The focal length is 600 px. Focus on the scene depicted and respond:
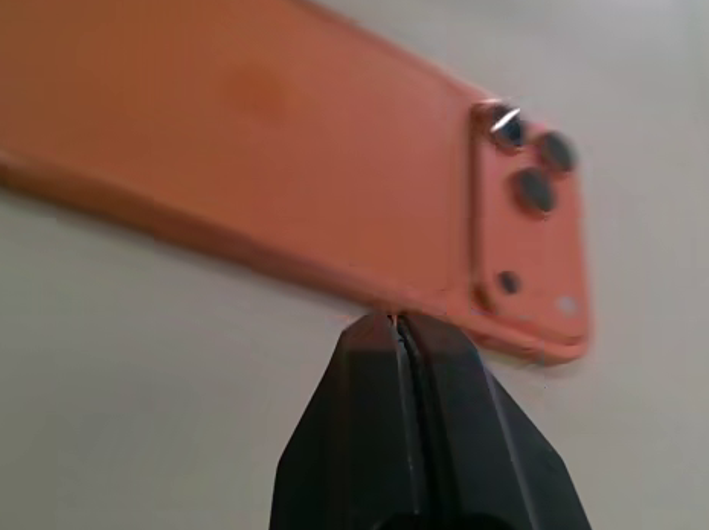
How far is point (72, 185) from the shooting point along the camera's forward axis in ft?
0.396

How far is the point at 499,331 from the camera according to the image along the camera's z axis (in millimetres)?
165

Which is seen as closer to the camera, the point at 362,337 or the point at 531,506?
the point at 531,506

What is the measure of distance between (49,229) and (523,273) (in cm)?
12.4

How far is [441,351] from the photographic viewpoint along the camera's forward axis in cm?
7.6

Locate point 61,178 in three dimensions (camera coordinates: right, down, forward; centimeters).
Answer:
(-5.9, -1.7, 12.0)

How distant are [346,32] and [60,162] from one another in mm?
98

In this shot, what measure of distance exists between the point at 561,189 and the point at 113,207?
0.474ft

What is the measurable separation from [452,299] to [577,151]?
0.359ft

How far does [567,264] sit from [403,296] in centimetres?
6.6

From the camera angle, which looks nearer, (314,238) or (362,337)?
(362,337)

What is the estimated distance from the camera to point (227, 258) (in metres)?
0.137

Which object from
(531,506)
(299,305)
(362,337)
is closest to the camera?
(531,506)

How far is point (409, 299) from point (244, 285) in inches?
1.65

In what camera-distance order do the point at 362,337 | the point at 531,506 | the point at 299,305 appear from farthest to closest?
the point at 299,305 → the point at 362,337 → the point at 531,506

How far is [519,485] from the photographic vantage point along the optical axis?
0.196 ft

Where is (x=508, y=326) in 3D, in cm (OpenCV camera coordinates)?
(4.3, 1.7, 16.8)

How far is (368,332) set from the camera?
8.2 cm

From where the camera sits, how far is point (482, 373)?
0.073 m

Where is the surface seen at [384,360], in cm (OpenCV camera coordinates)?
(0.4, 1.2, 7.4)

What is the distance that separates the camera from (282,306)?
5.52 inches

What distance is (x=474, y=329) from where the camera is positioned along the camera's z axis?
0.160 metres
